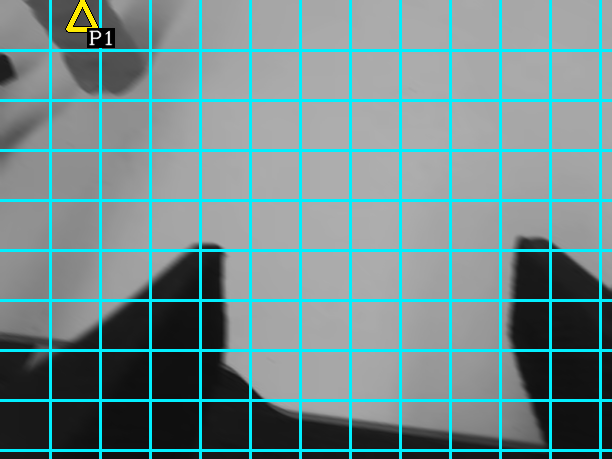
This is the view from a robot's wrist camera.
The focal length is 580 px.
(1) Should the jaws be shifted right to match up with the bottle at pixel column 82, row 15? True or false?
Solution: False
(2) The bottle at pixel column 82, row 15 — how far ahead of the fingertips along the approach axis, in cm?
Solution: 29.3
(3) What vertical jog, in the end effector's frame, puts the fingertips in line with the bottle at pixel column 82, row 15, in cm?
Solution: up: 0.4
